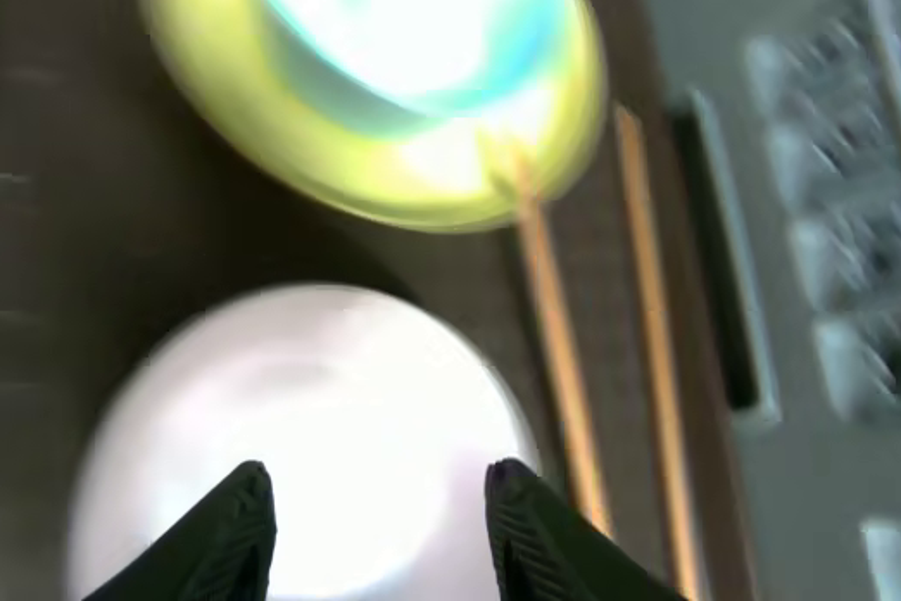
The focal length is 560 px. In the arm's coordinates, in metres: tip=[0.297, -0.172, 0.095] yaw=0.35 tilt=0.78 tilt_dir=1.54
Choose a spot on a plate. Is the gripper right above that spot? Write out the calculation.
Plate: pixel (320, 382)
Spot straight below the gripper: (271, 465)
Offset right in the image ≈ 0.014 m
Offset up in the image ≈ 0.027 m
Image right, in the arm's axes = (cos(yaw), sin(yaw)) = (cos(0.35), sin(0.35)) = (0.939, 0.343)
Image up, in the arm's axes = (-sin(yaw), cos(yaw)) = (-0.343, 0.939)
Move = offset right × image right + offset up × image up = 0.014 × (0.939, 0.343) + 0.027 × (-0.343, 0.939) = (0.004, 0.030) m
New position = tip + move = (0.297, -0.172) + (0.004, 0.030) = (0.301, -0.142) m
Length of the move = √(0.004² + 0.030²) = 0.030 m
Lined up (within 0.02 m)? 0.030 ≥ 0.02, so no
